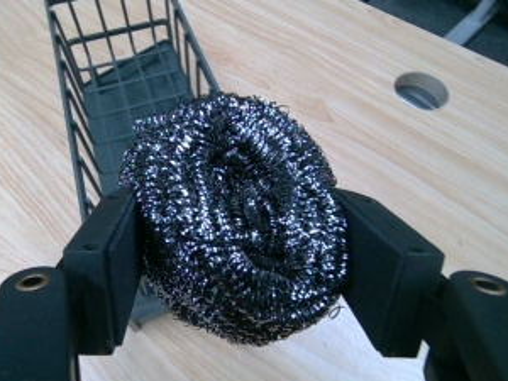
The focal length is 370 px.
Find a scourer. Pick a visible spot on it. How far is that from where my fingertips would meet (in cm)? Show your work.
Where the fingertips would meet: at (235, 224), depth ≈ 11.2 cm
Scourer: at (227, 173), depth ≈ 9.3 cm
Ahead = object depth - fingertip depth = 9.3 - 11.2 = -1.9 cm
Right of the fingertips ≈ -0.3 cm
Down from the fingertips ≈ -1.4 cm
Total distance = √(ahead² + right² + down²) = √((-1.9)² + (-0.3)² + (-1.4)²) = 2.4 cm
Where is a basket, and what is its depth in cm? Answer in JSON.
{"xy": [132, 66], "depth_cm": 32.8}
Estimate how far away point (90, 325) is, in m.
0.073
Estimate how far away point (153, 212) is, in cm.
8.8
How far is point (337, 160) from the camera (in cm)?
31.4
